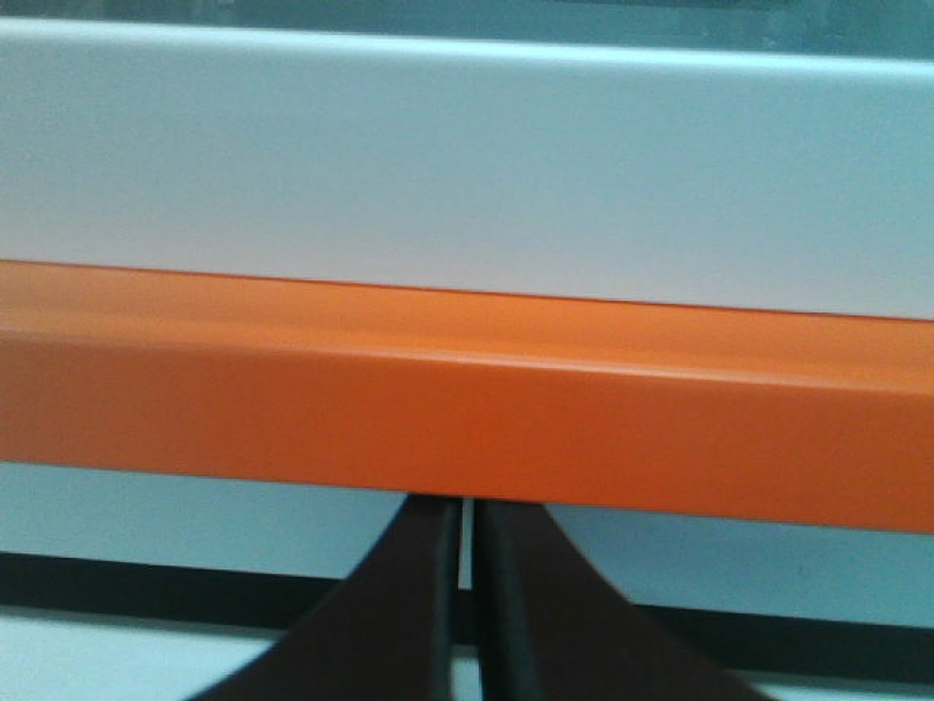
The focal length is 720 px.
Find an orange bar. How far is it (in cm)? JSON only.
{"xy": [689, 409], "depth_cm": 9.3}
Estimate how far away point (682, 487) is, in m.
0.096
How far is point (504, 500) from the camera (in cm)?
10.0
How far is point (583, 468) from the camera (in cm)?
9.5
